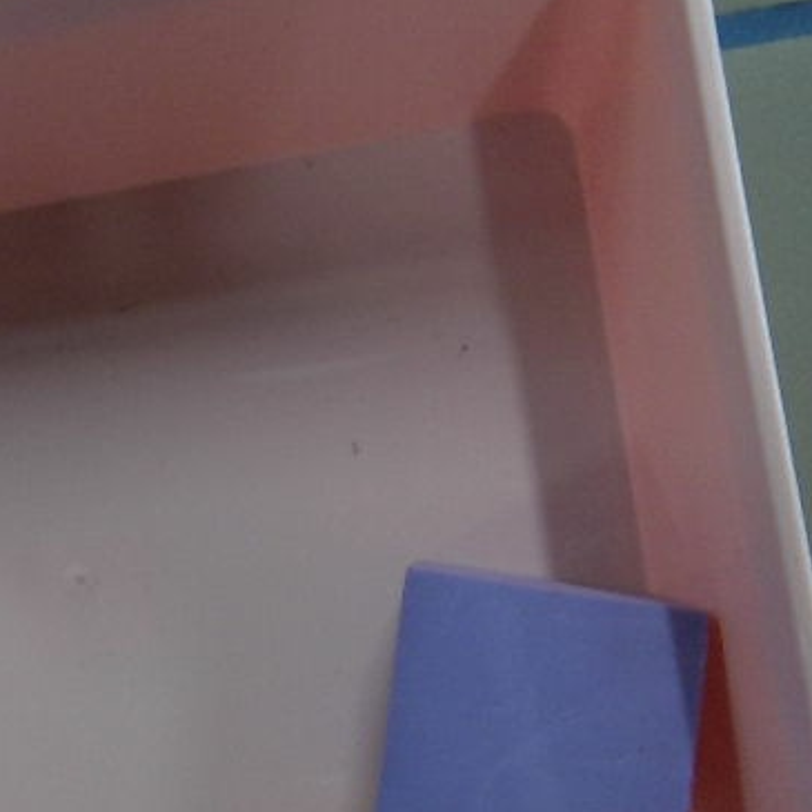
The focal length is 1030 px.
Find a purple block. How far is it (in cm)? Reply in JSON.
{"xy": [543, 697], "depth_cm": 20.6}
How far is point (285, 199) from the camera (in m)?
0.290
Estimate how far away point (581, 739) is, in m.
0.204
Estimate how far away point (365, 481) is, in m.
0.278
